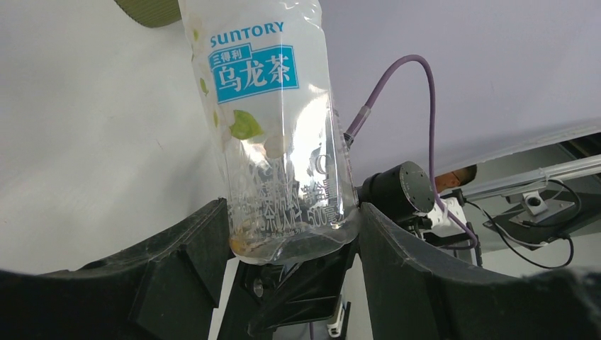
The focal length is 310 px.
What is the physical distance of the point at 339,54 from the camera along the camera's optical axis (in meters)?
0.67

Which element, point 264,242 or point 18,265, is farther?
point 18,265

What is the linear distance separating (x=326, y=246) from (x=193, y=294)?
52 millimetres

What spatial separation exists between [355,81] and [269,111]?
2.087 feet

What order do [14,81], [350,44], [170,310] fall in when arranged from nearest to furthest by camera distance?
[170,310]
[14,81]
[350,44]

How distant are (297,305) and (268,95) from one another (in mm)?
206

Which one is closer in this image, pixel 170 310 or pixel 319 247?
pixel 170 310

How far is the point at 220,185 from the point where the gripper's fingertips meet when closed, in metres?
0.36

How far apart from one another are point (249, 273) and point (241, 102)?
0.41 meters

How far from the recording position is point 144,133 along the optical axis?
362 millimetres

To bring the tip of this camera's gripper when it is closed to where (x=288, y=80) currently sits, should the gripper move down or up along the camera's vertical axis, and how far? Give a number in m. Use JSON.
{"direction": "up", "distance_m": 0.053}

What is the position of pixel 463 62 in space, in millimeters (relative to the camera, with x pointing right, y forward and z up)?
(362, 694, 252)

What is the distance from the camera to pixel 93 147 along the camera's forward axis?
29.2cm

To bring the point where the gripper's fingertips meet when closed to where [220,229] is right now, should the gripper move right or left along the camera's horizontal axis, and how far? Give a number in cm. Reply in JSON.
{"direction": "left", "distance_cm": 3.0}

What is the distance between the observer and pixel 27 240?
0.728ft

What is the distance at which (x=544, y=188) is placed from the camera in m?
0.76

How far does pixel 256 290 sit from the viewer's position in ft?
1.59

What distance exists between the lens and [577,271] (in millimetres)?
32

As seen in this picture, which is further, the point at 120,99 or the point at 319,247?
the point at 120,99

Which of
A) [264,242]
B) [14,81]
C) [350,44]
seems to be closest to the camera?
[264,242]

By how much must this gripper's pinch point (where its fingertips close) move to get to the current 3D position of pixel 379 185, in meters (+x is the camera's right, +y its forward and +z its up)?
(0.083, 0.173, 0.004)

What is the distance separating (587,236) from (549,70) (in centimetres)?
223.2

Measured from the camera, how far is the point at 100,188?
0.29m

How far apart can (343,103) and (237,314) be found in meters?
0.52

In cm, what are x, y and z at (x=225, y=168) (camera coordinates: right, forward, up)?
(-3.2, 12.6, 0.2)

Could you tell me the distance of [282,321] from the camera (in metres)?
0.26

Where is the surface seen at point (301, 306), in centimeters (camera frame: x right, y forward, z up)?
(-0.3, 26.9, -11.7)
